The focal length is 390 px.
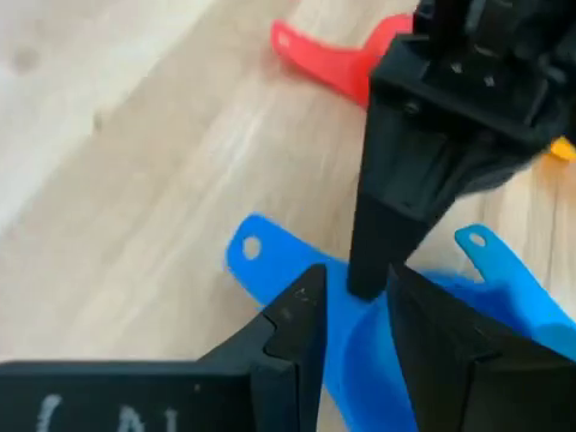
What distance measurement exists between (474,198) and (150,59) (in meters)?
0.243

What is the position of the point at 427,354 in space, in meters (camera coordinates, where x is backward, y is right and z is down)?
(-0.075, 0.028, 0.028)

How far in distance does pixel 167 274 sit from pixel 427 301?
153 mm

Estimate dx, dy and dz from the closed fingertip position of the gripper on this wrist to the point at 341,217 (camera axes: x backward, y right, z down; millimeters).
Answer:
(-135, 14, -19)

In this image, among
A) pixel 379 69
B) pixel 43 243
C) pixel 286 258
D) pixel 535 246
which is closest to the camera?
pixel 379 69

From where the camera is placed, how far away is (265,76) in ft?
0.884

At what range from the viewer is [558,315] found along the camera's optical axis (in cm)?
21.1

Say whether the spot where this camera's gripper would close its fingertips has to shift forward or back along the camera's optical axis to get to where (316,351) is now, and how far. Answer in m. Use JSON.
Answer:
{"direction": "back", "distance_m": 0.034}

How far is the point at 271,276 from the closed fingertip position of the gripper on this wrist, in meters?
0.062

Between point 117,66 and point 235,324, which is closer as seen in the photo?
point 235,324

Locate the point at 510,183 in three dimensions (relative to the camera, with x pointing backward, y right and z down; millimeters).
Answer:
(-300, 181, -27)

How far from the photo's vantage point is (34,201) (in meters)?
0.198

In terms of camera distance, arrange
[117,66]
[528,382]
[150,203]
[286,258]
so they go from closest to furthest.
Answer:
1. [528,382]
2. [286,258]
3. [150,203]
4. [117,66]

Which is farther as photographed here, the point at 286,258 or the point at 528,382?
the point at 286,258

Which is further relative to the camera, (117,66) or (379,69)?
(117,66)

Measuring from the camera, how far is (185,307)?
0.649 feet

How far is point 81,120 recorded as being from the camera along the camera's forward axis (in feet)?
0.724

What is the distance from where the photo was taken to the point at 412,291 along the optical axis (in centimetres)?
8.4

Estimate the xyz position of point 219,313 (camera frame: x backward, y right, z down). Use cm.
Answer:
(-20.1, -3.5, 5.0)

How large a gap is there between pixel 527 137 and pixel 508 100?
0.013 metres

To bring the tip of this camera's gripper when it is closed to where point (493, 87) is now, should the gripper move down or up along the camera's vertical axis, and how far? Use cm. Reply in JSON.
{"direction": "up", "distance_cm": 6.0}

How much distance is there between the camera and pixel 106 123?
224 mm

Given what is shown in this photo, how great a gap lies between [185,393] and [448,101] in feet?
0.365

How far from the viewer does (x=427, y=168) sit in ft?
0.427

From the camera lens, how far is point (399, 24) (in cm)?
26.1

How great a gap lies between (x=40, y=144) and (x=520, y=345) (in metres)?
0.229

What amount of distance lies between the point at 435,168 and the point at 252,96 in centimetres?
16.2
